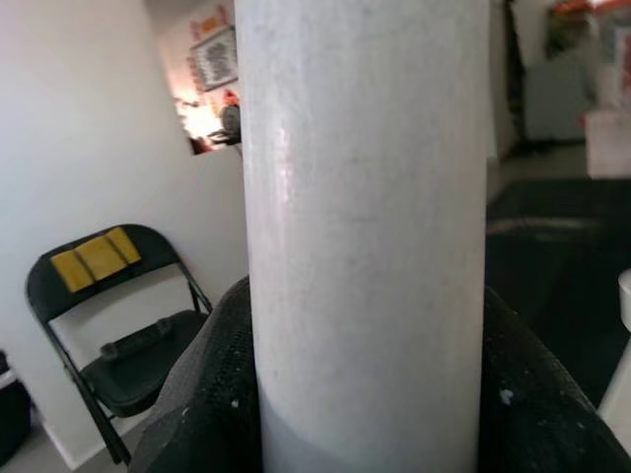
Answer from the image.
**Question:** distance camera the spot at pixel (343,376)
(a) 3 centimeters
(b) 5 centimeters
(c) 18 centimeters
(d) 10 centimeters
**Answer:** (b) 5 centimeters

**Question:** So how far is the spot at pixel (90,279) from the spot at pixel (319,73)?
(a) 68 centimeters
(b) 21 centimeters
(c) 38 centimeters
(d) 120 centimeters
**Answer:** (d) 120 centimeters

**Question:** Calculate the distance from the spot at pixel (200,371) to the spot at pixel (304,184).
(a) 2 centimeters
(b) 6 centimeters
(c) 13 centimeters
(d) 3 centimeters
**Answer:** (d) 3 centimeters

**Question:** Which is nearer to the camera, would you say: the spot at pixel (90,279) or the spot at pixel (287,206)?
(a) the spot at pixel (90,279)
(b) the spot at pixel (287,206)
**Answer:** (b) the spot at pixel (287,206)

